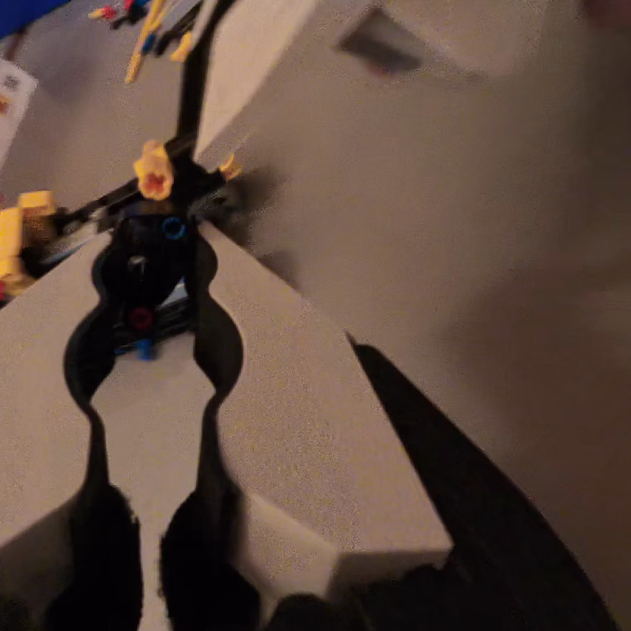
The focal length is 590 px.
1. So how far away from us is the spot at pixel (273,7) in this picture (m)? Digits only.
0.111
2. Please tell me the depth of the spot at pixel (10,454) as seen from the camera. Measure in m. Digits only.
0.070
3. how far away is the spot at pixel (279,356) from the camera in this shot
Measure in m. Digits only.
0.096
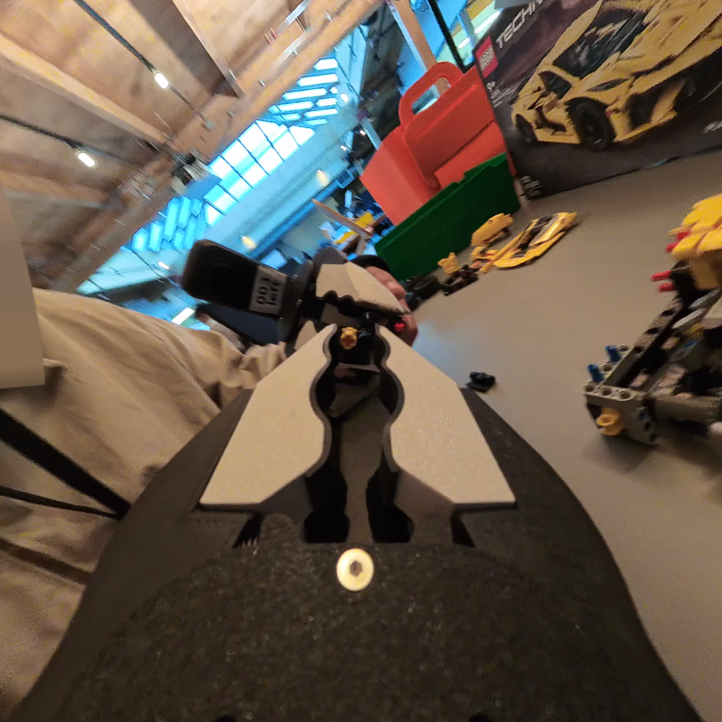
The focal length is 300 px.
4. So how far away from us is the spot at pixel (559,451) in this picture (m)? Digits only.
0.179
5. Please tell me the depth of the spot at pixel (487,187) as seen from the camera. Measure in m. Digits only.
0.563
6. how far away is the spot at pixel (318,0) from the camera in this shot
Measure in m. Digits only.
3.818
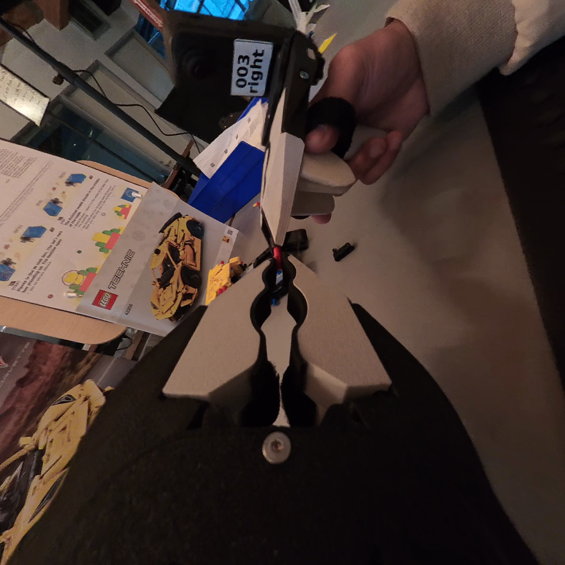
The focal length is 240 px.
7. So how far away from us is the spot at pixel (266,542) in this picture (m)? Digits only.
0.038
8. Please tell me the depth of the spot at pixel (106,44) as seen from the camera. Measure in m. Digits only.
3.901
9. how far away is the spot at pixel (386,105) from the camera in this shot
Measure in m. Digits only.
0.187
